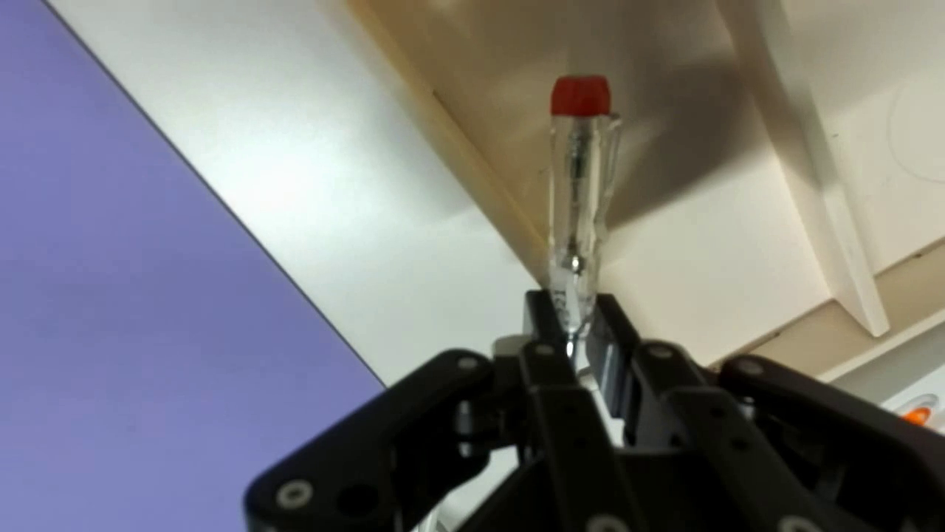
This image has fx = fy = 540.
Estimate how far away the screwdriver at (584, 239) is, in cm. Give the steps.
Actual size ≈ 7.2 cm
Opposite edges: (583, 332), (586, 75)
Size in the image = √((586 - 583)² + (332 - 75)²) = 257 px
Distance = focal length × actual size / size in the image = 540 × 7.2 / 257 = 15.1 cm
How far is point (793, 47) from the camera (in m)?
0.162
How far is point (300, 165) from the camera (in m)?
0.173
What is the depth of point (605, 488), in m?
0.076
